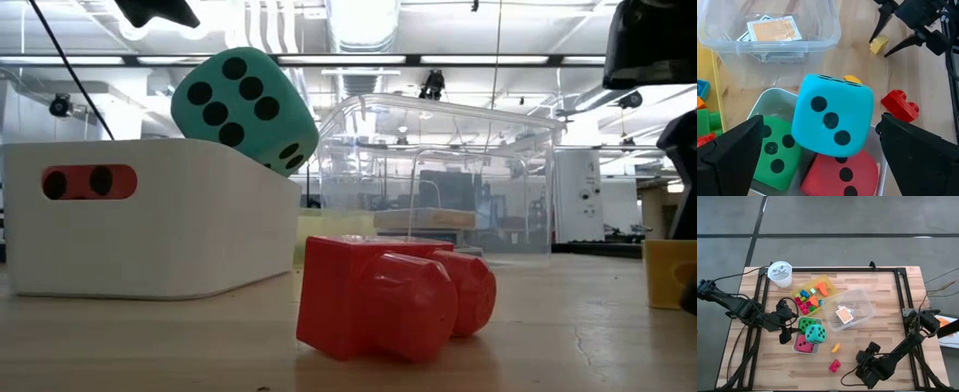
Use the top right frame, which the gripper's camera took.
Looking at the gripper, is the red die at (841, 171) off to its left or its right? Easy: right.
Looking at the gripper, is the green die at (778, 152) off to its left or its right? Easy: left.
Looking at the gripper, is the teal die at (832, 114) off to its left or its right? Easy: right.
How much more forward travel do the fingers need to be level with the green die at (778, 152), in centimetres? It's 11.2 centimetres.
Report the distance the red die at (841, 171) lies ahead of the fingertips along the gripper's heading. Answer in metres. Looks like 0.102 metres.
